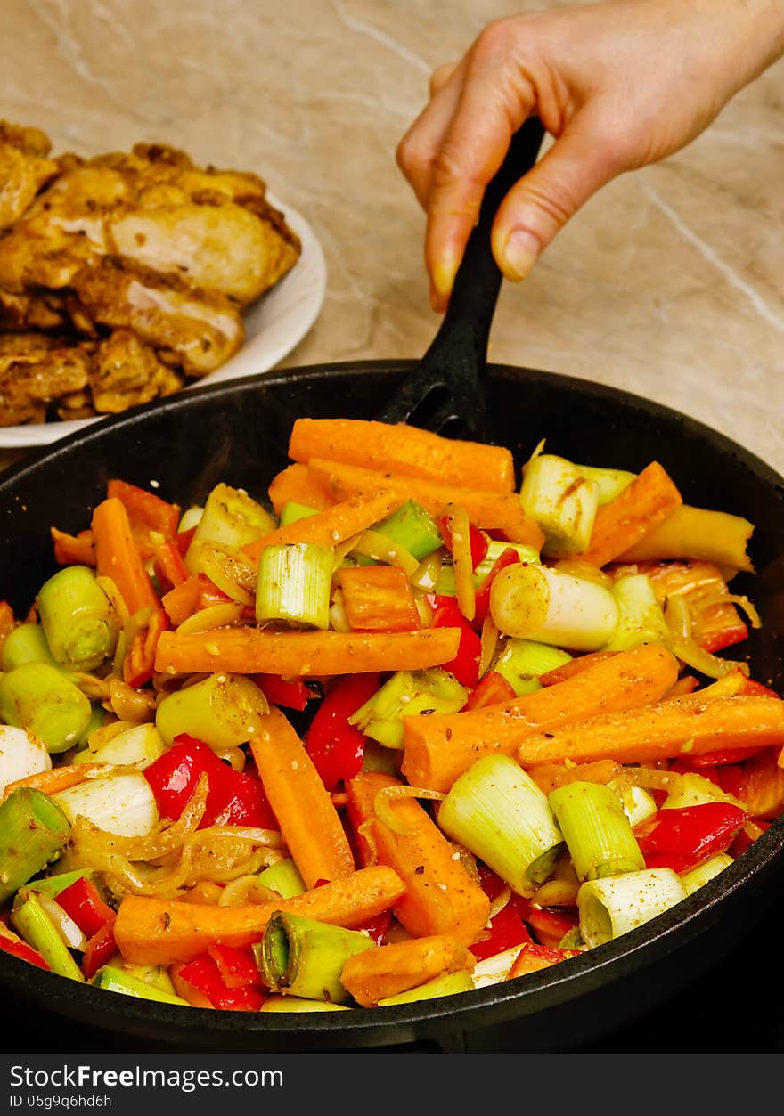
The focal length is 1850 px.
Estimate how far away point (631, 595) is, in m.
0.62
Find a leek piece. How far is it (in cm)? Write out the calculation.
Pixel: (502, 821)
Edges: (467, 771), (544, 879)
Size in the image = sqrt((544 - 467)^2 + (879 - 771)^2) = 133 px
True size ≈ 3.9 cm
Distance = focal length * true size / size in the image = 1850 * 3.9 / 133 = 54.2 cm
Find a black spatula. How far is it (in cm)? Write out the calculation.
Pixel: (465, 321)
Edges: (431, 430), (527, 119)
Size in the image = sqrt((527 - 431)^2 + (430 - 119)^2) = 325 px
True size ≈ 11.6 cm
Distance = focal length * true size / size in the image = 1850 * 11.6 / 325 = 66.0 cm
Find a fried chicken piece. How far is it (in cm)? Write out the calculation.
Pixel: (159, 313)
Edges: (73, 277), (238, 346)
Size in the image = sqrt((238 - 73)^2 + (346 - 277)^2) = 179 px
True size ≈ 7.3 cm
Distance = focal length * true size / size in the image = 1850 * 7.3 / 179 = 75.4 cm
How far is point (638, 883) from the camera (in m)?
0.52
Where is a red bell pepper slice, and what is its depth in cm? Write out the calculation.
Pixel: (221, 793)
Edges: (153, 762), (277, 821)
Size in the image = sqrt((277 - 153)^2 + (821 - 762)^2) = 137 px
True size ≈ 4.2 cm
Distance = focal length * true size / size in the image = 1850 * 4.2 / 137 = 56.7 cm
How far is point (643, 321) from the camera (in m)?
0.82
